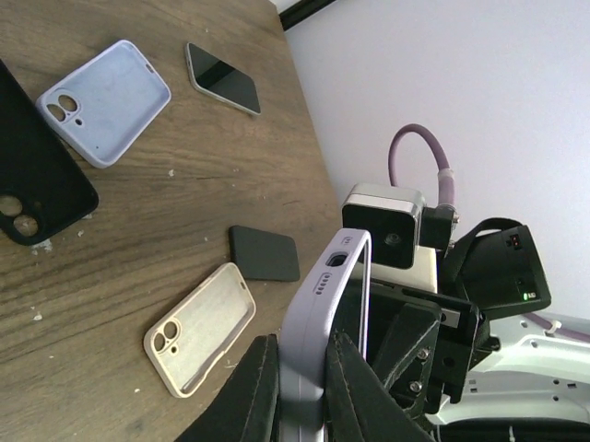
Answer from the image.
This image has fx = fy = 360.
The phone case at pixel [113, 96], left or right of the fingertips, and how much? left by 188mm
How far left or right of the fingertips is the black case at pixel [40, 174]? left by 205mm
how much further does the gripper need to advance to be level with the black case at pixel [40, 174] roughly 201mm
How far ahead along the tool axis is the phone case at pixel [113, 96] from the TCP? roughly 312mm
